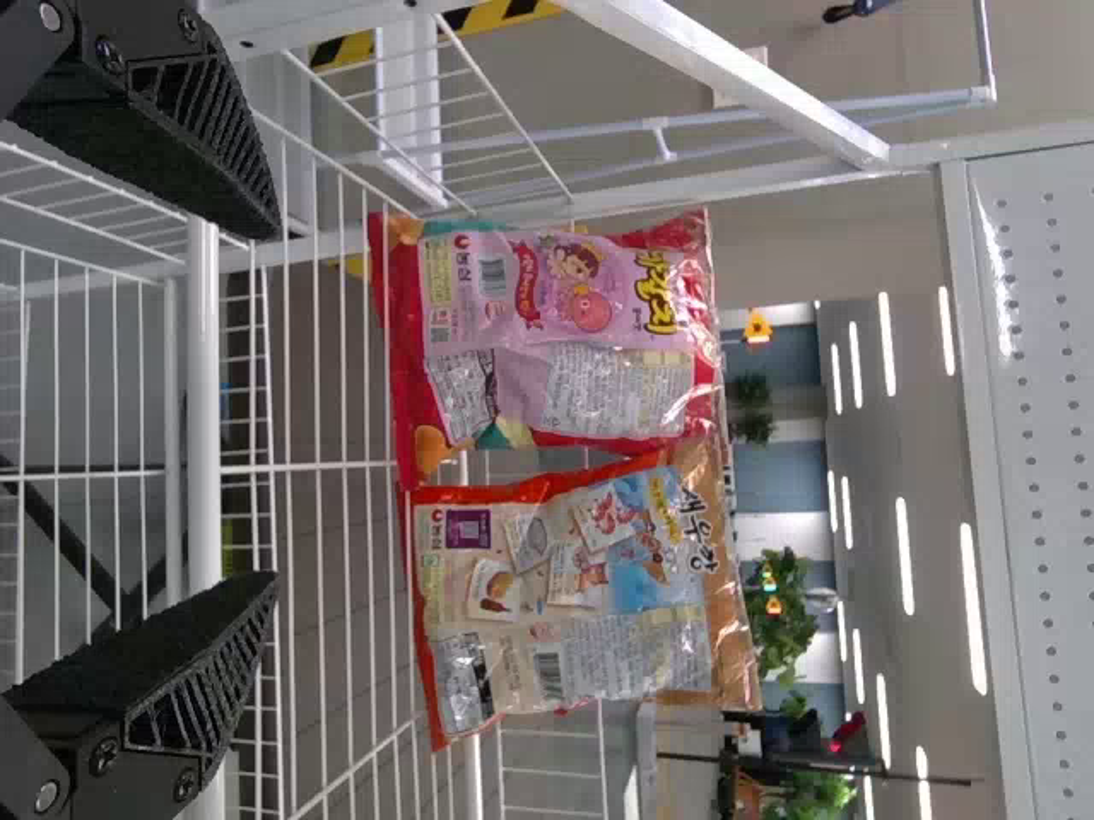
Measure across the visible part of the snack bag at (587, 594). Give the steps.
True span ≈ 20.1 cm
Opposite edges: (415, 624), (737, 570)
Span in the image = √((737 - 415)² + (624 - 570)²) = 326 px
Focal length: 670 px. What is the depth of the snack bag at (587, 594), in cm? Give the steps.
Distance = focal length · true span / span in the image = 670 · 20.1 / 326 = 41.3 cm
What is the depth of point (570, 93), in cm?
156.7
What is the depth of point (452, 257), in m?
0.41
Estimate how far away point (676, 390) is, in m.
0.43
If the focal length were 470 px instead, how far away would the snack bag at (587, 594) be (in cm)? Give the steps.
Distance = focal length · true span / span in the image = 470 · 20.1 / 326 = 29.0 cm
